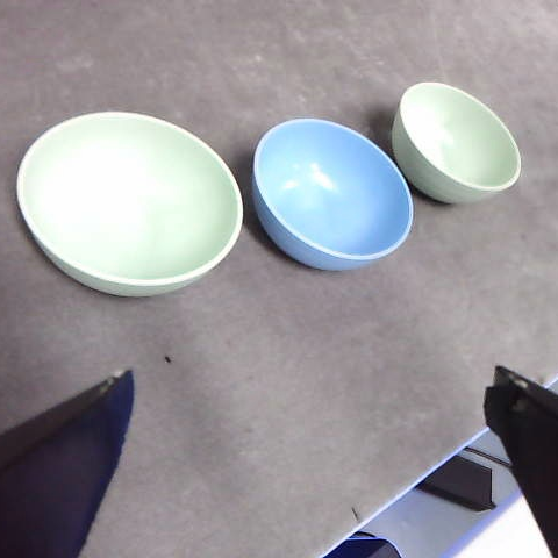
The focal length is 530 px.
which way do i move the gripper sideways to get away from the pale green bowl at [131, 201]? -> right
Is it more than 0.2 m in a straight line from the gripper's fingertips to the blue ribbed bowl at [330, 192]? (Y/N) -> Y
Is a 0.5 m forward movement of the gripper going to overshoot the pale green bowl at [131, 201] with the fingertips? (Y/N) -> Y
